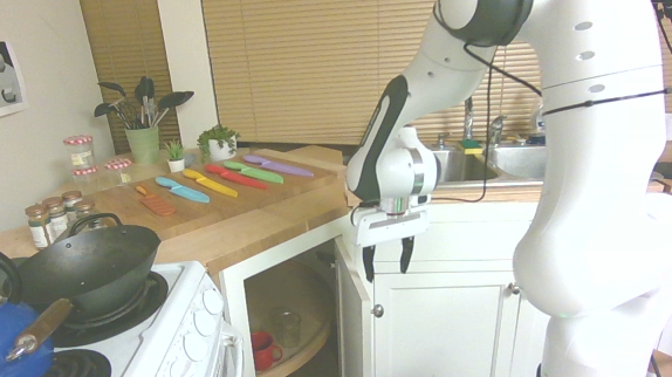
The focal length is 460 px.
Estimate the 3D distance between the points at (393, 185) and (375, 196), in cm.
4.0
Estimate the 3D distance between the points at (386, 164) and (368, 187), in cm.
5.5
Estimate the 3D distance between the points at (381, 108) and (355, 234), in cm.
30.6
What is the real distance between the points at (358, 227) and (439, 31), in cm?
44.0
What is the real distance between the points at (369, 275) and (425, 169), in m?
0.310
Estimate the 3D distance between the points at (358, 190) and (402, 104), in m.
0.188
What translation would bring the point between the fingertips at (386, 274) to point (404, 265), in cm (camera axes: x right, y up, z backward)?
4.1, 2.2, 0.0
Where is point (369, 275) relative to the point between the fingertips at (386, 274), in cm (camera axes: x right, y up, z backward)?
-4.4, 0.0, 2.1
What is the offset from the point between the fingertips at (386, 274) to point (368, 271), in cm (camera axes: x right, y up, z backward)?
-4.7, 1.1, 2.4
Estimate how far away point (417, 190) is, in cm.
87.6
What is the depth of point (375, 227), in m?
0.999
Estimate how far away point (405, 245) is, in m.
1.064
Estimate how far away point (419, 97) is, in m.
0.722
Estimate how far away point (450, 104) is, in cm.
72.9
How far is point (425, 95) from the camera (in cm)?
71.7
